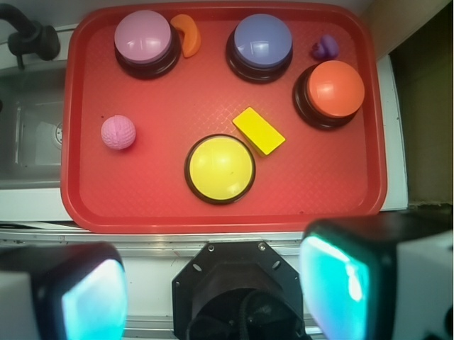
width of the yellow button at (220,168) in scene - 86 millimetres
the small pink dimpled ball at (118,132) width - 42 millimetres
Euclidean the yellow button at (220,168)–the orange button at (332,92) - 172 millimetres
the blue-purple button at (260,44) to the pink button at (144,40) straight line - 148 millimetres
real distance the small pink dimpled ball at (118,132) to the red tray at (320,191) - 274 millimetres
